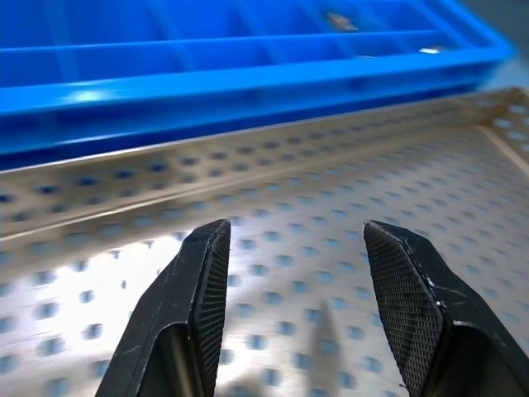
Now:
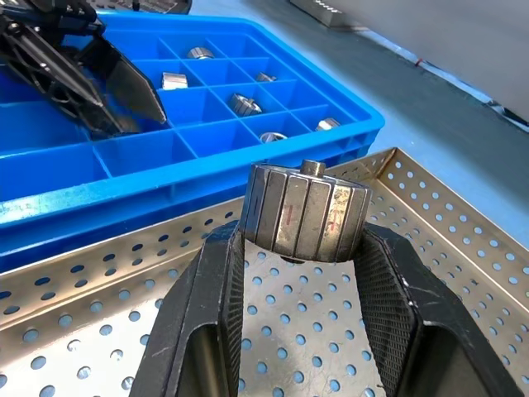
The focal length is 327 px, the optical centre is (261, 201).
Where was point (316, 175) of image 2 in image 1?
moved
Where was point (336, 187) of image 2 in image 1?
moved
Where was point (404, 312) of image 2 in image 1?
on the gripper
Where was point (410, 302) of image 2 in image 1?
on the gripper
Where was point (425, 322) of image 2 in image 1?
on the gripper
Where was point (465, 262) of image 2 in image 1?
out of view
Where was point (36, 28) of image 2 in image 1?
out of view
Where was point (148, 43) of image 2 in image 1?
out of view
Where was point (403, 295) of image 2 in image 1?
on the gripper
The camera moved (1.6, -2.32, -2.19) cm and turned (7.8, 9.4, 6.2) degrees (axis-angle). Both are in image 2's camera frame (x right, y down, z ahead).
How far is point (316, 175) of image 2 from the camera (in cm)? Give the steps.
Match in image 1: it moved, so can't triangulate
Estimated depth ≈ 8.9 cm
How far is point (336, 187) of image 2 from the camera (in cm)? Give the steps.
Match in image 1: it moved, so can't triangulate
Estimated depth ≈ 8.1 cm
